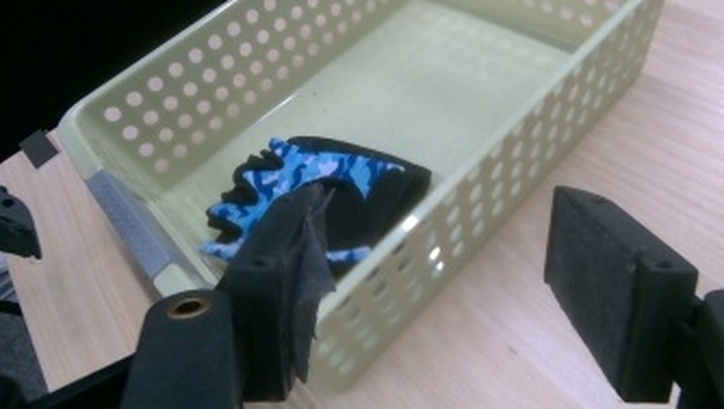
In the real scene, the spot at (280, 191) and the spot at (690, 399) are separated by 23 centimeters, point to point.
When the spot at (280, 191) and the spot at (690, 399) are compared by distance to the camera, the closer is the spot at (690, 399).
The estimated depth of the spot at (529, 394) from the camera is 20 centimeters.
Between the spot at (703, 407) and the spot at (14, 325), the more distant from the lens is the spot at (14, 325).
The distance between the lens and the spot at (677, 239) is 22 centimeters.
